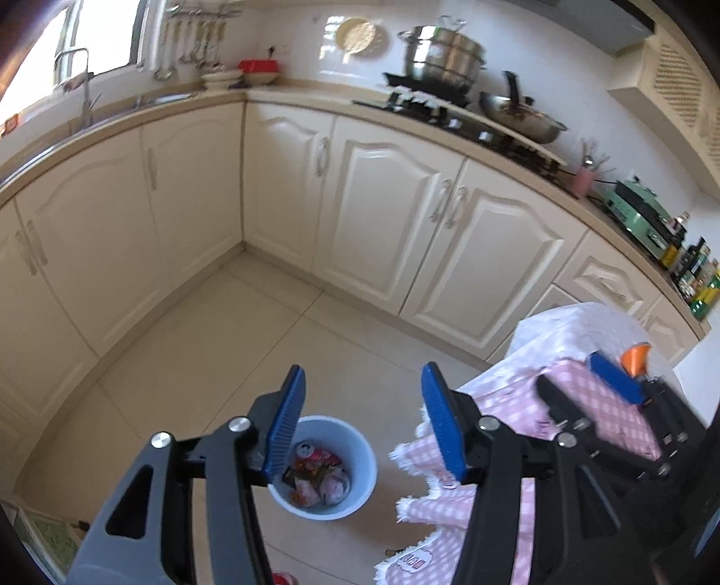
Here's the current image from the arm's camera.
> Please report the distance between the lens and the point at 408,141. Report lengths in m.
0.680
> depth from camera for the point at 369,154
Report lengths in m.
0.757
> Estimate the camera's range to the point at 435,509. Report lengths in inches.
11.6
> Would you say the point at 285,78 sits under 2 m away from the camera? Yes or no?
yes
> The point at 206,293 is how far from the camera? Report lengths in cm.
108.8
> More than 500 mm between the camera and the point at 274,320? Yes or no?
yes
